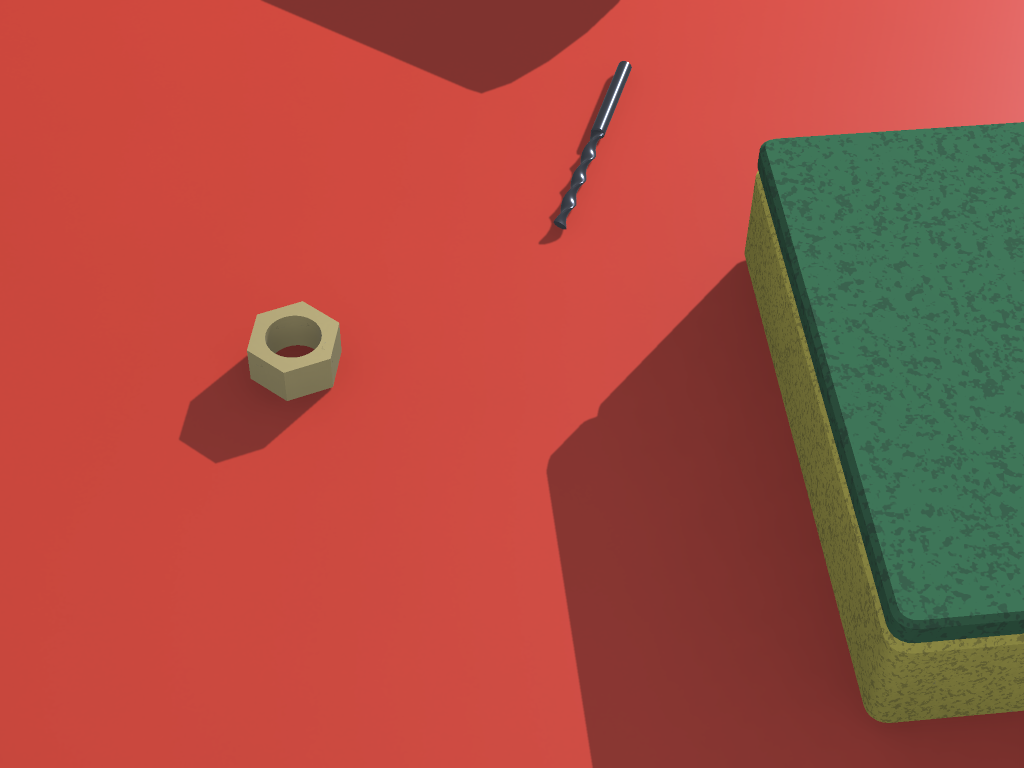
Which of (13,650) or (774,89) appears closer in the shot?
(13,650)

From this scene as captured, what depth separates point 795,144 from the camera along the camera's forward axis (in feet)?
1.227

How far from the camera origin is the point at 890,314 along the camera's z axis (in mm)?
345

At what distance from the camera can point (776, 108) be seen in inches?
16.83

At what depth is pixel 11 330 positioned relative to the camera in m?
0.382

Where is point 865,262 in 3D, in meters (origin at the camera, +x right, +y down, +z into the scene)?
(0.064, -0.022, 0.354)

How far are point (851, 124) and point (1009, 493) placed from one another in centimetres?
12.9

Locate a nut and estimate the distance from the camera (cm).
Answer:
(292,332), 37.7 cm

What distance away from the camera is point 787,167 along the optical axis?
0.370 meters

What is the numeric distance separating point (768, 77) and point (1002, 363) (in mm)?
119

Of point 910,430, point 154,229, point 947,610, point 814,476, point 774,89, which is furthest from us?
point 774,89

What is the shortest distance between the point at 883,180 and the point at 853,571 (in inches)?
3.23

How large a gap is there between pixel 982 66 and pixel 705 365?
0.371ft

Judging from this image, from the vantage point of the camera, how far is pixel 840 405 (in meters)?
0.331

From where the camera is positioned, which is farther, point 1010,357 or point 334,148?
point 334,148

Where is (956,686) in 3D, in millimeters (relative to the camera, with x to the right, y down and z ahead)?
(73, 49, 318)

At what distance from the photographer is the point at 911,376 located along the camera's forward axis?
0.336 meters

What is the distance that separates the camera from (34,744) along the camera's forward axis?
32.2 centimetres
